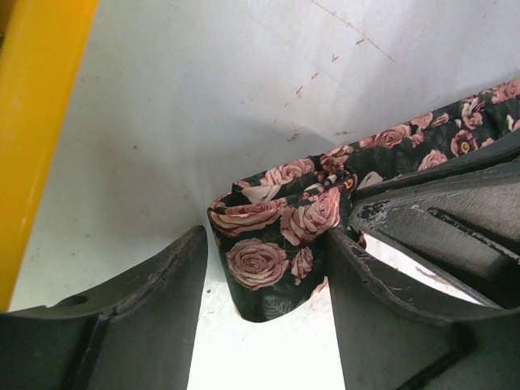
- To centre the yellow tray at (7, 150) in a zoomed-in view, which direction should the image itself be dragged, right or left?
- Right
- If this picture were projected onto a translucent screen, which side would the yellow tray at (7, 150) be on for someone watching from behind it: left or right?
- Right
